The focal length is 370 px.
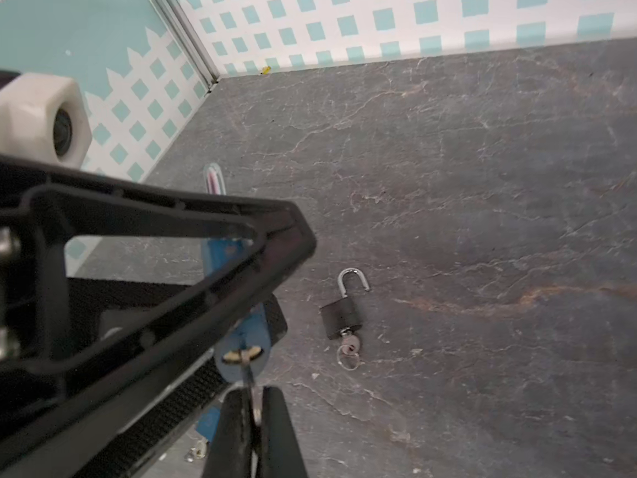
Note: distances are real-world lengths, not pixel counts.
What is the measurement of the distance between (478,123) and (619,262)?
0.184 meters

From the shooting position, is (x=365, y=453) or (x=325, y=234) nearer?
(x=365, y=453)

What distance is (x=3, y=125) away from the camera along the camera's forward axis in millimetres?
107

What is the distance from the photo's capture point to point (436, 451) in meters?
0.294

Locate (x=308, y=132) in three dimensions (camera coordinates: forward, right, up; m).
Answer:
(0.537, -0.019, 0.147)

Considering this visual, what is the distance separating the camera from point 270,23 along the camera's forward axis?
63.8cm

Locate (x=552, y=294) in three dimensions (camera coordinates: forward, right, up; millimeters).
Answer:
(325, 174, -38)

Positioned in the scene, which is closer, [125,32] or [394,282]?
[394,282]

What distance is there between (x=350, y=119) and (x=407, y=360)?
1.029ft

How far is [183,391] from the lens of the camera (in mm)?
112

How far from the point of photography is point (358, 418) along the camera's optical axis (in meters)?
0.320

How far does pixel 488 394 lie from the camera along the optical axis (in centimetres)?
30.3

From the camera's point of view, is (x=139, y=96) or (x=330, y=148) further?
(x=139, y=96)

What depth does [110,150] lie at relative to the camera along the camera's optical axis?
0.646m

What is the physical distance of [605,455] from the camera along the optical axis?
0.270 m

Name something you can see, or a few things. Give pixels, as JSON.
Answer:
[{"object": "small silver key", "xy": [246, 369]}]

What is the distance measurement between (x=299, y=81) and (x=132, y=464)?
0.606 m

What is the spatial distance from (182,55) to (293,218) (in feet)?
2.601
